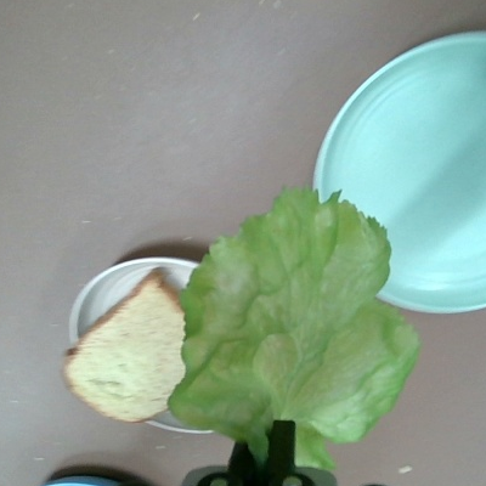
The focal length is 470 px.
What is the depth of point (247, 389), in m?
0.161
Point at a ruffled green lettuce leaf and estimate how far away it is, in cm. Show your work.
Location: (287, 326)
Edge pixels: (241, 442), (358, 209)
Span in pixels = sqrt((358 - 241)**2 + (442 - 209)**2) = 261 px
Physical span ~ 8.3 cm
Depth = focal length * physical span / span in pixels = 470 * 8.3 / 261 = 14.9 cm
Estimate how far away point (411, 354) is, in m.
0.165
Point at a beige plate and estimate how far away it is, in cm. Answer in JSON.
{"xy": [97, 303], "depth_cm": 42.7}
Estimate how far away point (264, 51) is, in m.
0.322
